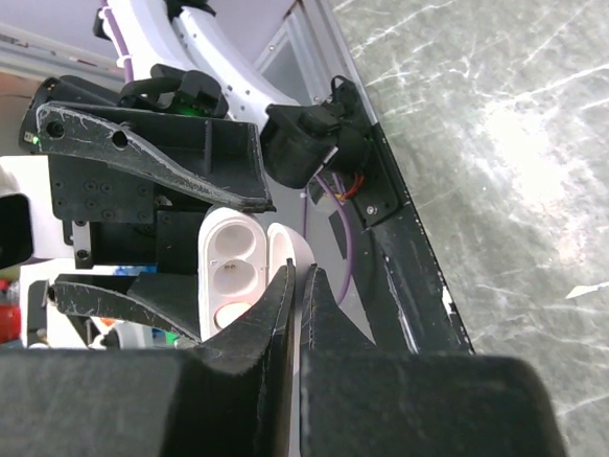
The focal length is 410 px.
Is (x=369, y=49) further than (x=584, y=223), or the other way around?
(x=369, y=49)

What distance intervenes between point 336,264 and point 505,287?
0.738 ft

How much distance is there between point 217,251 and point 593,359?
0.336 metres

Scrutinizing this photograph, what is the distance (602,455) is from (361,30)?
529mm

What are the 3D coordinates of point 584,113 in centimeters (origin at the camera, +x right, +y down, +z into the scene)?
(24.2, -9.9, 34.4)

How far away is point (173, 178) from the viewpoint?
0.577ft

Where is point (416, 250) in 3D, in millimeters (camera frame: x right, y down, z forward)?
(128, 25, 466)

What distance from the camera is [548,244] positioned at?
14.25 inches

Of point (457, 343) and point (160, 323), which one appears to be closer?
point (160, 323)

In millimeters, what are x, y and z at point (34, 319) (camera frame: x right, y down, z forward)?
(-693, 234, 1069)

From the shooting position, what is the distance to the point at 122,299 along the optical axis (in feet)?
0.718

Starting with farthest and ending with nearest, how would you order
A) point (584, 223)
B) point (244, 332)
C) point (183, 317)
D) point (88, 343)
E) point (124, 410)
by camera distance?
point (88, 343) → point (584, 223) → point (183, 317) → point (244, 332) → point (124, 410)

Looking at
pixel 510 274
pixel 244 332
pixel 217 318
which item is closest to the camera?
pixel 244 332

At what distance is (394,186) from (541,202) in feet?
0.548

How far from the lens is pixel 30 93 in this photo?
72.7 centimetres

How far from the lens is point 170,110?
0.337 m

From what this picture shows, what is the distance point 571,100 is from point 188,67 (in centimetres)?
35.9

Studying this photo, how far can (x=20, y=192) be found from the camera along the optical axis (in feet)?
0.750

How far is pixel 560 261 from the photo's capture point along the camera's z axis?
35.4 cm

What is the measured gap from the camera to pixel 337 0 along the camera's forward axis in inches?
23.02

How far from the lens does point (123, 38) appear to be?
0.441 m

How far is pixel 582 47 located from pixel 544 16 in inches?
1.99
